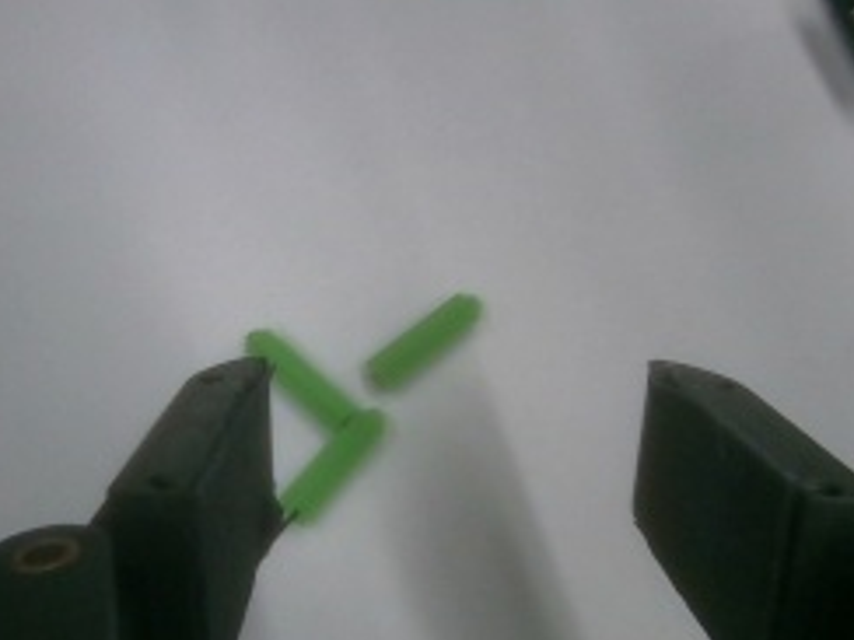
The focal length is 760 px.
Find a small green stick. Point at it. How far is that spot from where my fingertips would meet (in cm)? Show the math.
Where the fingertips would meet: pixel (447, 405), depth ≈ 11.2 cm
Small green stick: pixel (432, 333), depth ≈ 14.9 cm
Ahead = object depth - fingertip depth = 14.9 - 11.2 = 3.7 cm
Right of the fingertips ≈ 0.0 cm
Down from the fingertips ≈ -1.2 cm
Straight-line distance = √(ahead² + right² + down²) = √(3.7² + 0.0² + (-1.2)²) = 3.9 cm
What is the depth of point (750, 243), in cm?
15.5
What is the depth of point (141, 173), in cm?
16.1
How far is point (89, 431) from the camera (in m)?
0.148
